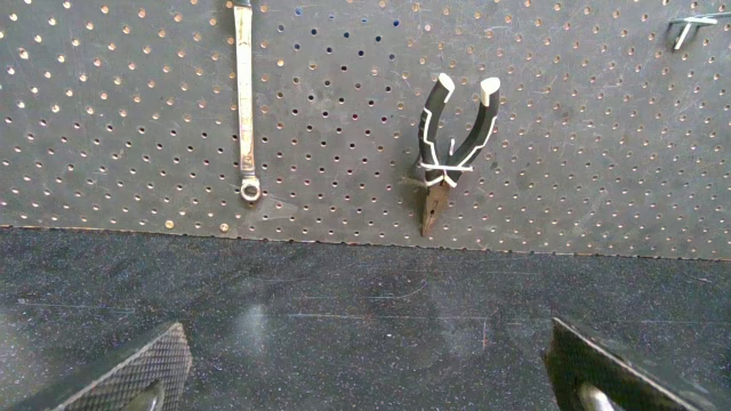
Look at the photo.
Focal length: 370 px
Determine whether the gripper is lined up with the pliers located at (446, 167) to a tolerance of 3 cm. no
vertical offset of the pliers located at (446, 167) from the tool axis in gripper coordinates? down 3.8 cm
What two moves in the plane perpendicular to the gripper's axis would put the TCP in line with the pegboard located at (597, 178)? right 22.3 cm / down 6.6 cm
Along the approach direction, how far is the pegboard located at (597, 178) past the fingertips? about 28.7 cm
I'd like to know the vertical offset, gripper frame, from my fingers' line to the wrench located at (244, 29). up 7.0 cm
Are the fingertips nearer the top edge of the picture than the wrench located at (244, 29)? no
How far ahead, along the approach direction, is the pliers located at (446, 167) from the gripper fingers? about 23.4 cm
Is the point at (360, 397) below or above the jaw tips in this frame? below
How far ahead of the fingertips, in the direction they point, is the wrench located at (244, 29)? about 24.7 cm
